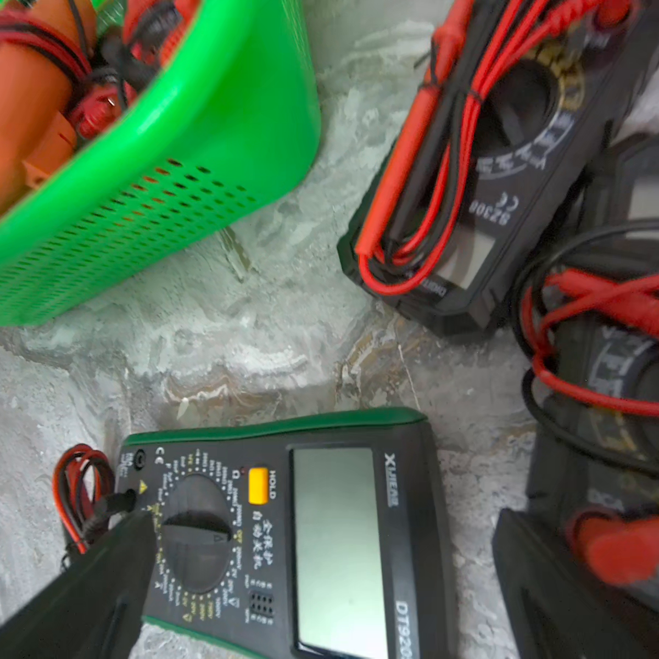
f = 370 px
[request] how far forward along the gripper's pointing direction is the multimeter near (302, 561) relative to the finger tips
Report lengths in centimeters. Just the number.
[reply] 2.3
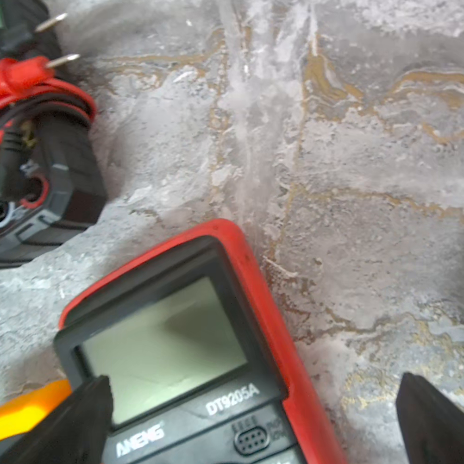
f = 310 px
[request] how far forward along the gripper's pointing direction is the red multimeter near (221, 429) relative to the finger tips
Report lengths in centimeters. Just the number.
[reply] 0.9
